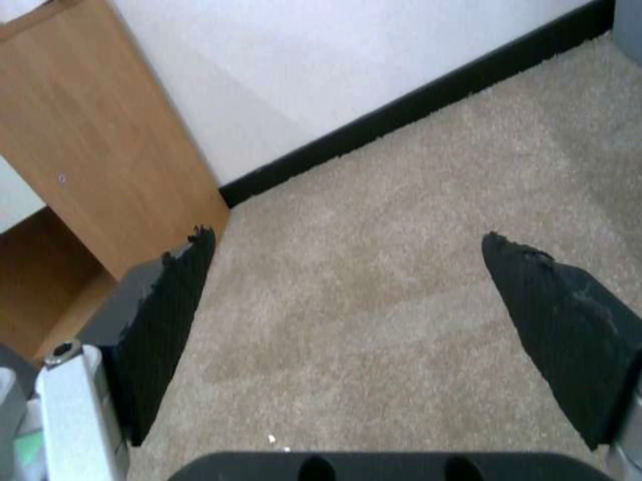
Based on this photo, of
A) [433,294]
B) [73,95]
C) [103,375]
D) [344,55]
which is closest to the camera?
[103,375]

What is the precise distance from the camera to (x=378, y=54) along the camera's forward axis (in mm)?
641

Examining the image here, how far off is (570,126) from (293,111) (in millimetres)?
504

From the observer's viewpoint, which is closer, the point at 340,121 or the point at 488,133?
the point at 488,133

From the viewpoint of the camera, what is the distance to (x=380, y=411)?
0.379 meters

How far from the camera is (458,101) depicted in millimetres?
669

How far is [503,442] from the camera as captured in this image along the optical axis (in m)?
0.308

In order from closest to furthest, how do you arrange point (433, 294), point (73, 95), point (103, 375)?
1. point (103, 375)
2. point (433, 294)
3. point (73, 95)

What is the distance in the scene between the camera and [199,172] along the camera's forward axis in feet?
2.566

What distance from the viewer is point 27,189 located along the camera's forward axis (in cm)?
46.5

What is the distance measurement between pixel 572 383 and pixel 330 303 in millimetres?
438

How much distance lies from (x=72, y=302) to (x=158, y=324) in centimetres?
94.1

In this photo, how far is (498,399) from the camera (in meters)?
0.331

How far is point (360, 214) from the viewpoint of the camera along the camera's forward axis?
605 mm

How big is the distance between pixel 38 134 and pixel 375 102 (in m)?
0.586

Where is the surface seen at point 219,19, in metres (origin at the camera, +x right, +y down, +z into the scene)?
(-0.200, -0.325, 0.629)

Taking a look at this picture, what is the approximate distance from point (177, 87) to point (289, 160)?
0.896ft

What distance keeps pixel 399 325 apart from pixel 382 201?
0.707ft

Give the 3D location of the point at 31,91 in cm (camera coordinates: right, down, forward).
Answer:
(-43.1, -16.8, 48.1)

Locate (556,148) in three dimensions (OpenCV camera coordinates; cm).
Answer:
(34.9, -10.5, 48.2)

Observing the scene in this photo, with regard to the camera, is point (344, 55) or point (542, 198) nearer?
point (542, 198)

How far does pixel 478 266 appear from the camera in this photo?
43.0cm

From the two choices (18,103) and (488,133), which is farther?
(488,133)
